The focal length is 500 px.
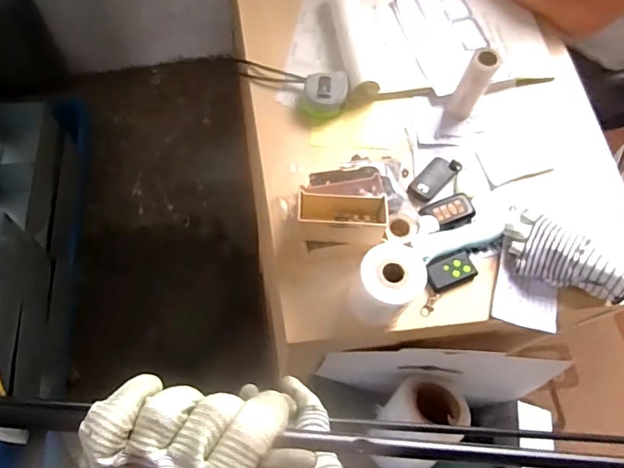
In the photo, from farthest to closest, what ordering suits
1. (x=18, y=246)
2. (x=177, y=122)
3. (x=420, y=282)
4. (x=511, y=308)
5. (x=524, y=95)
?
(x=177, y=122) → (x=18, y=246) → (x=524, y=95) → (x=511, y=308) → (x=420, y=282)

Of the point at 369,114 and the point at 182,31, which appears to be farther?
the point at 182,31

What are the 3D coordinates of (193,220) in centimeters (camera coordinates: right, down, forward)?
(-37.2, -3.8, 151.7)

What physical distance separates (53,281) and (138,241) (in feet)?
1.141

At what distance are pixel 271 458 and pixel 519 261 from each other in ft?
1.775

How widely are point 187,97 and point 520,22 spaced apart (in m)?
1.068

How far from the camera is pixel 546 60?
85.8 cm

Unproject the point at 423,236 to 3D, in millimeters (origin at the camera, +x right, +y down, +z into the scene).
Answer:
(139, 7, 693)

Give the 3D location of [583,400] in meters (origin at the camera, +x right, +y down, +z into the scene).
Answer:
(0.701, 0.447, 1.417)

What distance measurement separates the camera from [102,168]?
1.509m

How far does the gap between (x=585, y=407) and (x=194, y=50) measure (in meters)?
1.524

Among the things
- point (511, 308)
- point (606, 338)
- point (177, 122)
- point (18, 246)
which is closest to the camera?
point (511, 308)

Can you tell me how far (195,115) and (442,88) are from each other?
1.019m

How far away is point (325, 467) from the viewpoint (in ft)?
1.338

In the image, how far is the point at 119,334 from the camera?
51.38 inches

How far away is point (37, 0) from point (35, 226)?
2.366ft

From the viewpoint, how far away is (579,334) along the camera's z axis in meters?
1.482

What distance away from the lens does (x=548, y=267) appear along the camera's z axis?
26.92 inches

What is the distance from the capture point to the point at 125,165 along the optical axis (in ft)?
5.051

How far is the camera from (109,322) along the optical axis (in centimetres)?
130.8

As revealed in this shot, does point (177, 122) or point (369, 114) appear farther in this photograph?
point (177, 122)

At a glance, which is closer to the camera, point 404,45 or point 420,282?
point 420,282

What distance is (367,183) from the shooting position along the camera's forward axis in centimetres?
69.1
